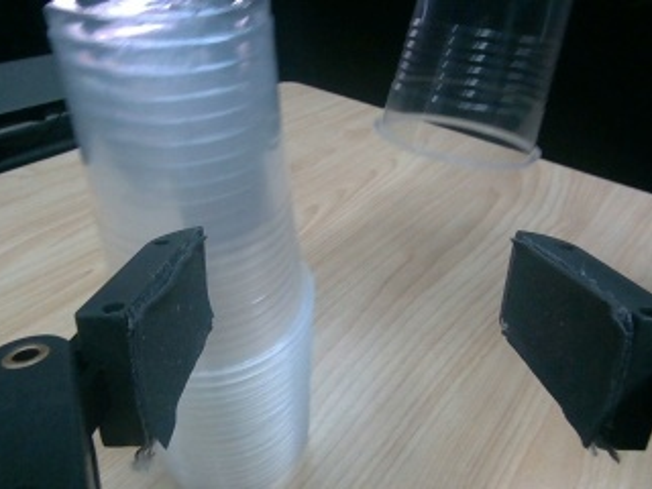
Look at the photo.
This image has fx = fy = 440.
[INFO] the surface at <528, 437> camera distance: 21.4 centimetres.
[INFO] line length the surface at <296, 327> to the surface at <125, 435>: 8.6 centimetres.
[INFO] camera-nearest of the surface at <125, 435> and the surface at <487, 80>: The surface at <125, 435>.
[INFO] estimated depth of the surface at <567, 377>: 8.3 centimetres.
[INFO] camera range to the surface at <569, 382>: 8.2 centimetres.
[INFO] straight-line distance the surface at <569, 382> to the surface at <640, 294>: 2.0 centimetres.
